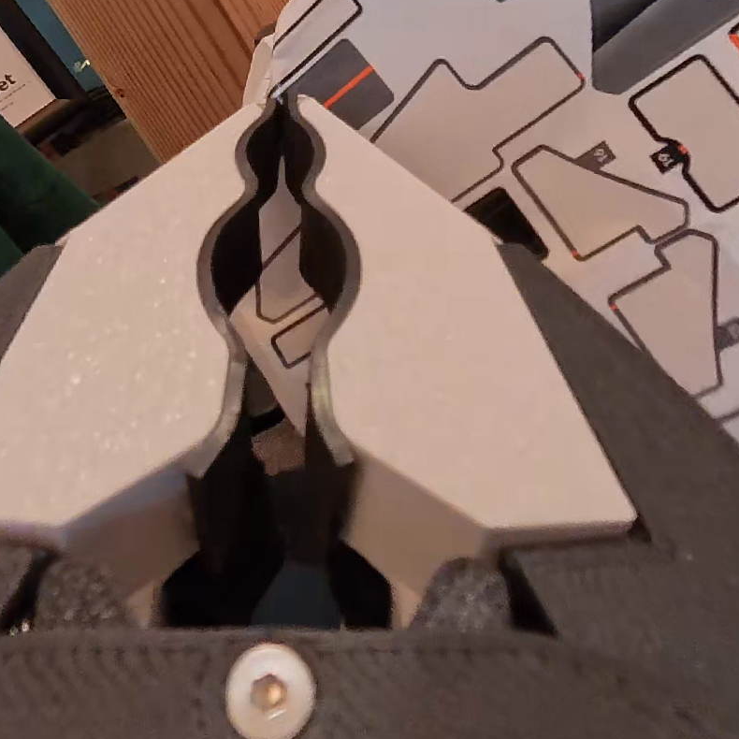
If you stretched a string from point column 390, row 183 straight to point column 132, row 639, how long would it be?
1) 3.3 cm
2) 9.7 cm
3) 4.7 cm
4) 6.7 cm
4
What's the depth to point column 631, row 275?
1) 3.0 cm
2) 8.1 cm
3) 4.9 cm
4) 13.4 cm
4
I need the actual distance from point column 466, row 112 to point column 361, row 242, not the on-screen one.
1) 11.1 cm
2) 2.6 cm
3) 5.4 cm
4) 1.3 cm
3
